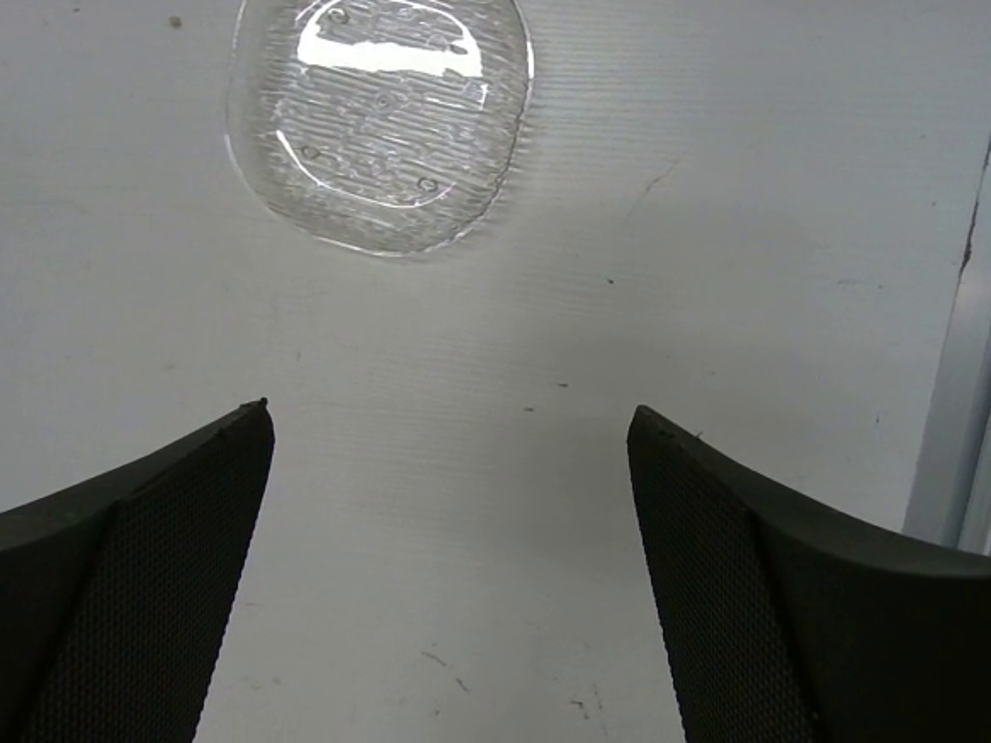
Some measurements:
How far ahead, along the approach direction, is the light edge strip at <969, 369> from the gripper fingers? 10.8 centimetres
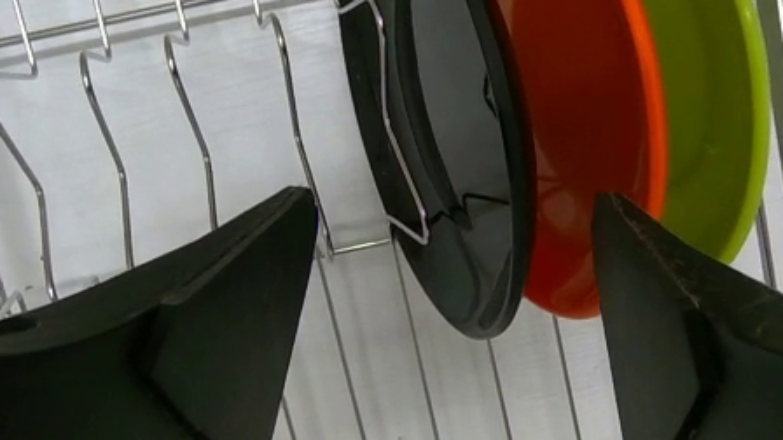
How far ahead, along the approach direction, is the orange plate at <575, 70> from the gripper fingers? 4.9 centimetres
